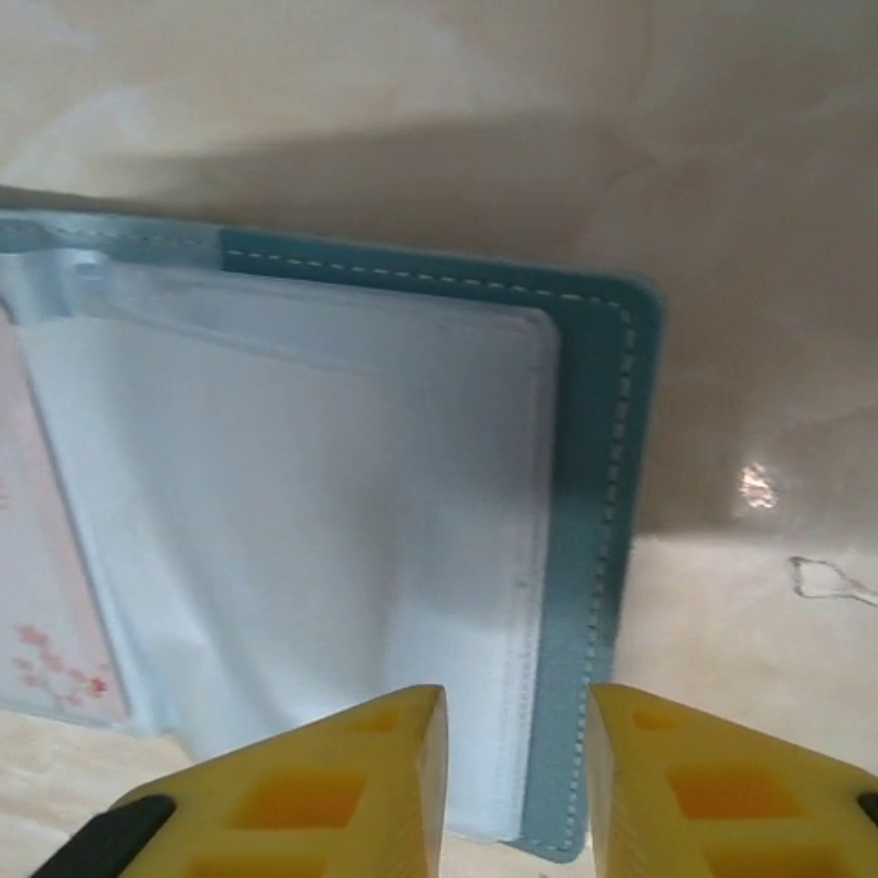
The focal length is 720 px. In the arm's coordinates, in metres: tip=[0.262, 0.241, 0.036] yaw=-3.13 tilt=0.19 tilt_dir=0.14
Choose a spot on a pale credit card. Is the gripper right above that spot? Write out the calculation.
Pale credit card: at (19, 641)
Where the gripper would land: (543, 606)
Gap right in the picture ≈ -0.101 m
Gap up in the picture ≈ -0.022 m
Picture right, in the arm's axes = (cos(yaw), sin(yaw)) = (cos(-3.13), sin(-3.13)) = (-1.000, -0.012)
Picture up, in the arm's axes = (-sin(yaw), cos(yaw)) = (0.012, -1.000)
Move = gap right × picture right + gap up × picture up = -0.101 × (-1.000, -0.012) + (-0.022) × (0.012, -1.000) = (0.101, 0.023) m
Goal = tip + move = (0.262, 0.241) + (0.101, 0.023) = (0.363, 0.264) m
Distance to move = √(0.101² + 0.023²) = 0.104 m
Lined up (within 0.02 m)? 0.104 ≥ 0.02, so no
